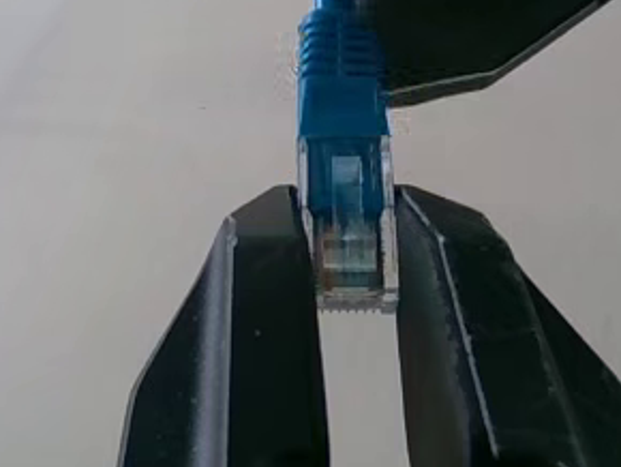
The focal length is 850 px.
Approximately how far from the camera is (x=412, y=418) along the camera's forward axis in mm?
87

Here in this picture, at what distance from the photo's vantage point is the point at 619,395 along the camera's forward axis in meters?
0.068

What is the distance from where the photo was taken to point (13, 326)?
9.03 inches

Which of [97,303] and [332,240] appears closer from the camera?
[332,240]

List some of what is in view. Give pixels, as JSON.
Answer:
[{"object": "thin light-blue network cable", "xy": [343, 95]}]

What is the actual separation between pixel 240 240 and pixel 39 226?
19.6 cm

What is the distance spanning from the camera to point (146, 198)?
0.266 metres

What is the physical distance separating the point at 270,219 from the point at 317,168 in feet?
0.050

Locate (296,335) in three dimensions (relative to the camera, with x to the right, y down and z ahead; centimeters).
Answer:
(-0.1, 0.8, 7.0)

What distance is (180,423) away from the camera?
6.5cm

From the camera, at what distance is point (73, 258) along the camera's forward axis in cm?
24.8

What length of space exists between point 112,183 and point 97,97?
2.27 inches

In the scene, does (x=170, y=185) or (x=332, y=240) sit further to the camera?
(x=170, y=185)

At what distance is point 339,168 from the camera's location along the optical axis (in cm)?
10.0

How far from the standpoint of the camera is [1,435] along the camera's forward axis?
0.664 ft

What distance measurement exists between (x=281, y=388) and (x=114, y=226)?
20.1cm

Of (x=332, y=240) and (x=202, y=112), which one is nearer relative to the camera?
(x=332, y=240)

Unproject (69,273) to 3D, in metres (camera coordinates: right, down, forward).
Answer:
(-0.070, 0.011, 0.243)
